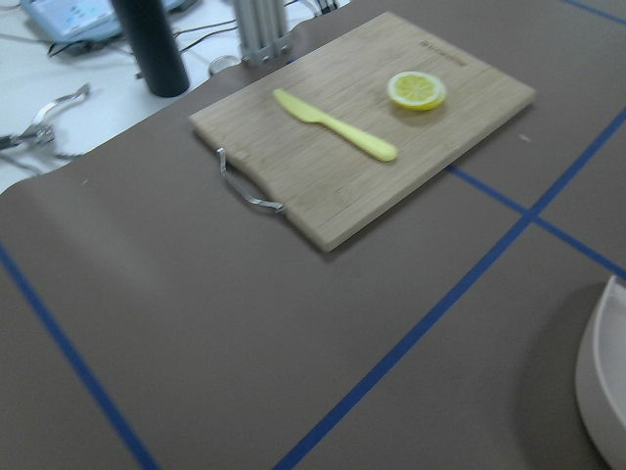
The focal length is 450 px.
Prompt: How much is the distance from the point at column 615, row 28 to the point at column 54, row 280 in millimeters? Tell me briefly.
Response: 755 millimetres or so.

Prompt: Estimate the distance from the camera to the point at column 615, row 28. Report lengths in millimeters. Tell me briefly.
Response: 616 millimetres or so.

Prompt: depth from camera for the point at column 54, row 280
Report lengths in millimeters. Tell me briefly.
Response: Maybe 424 millimetres.

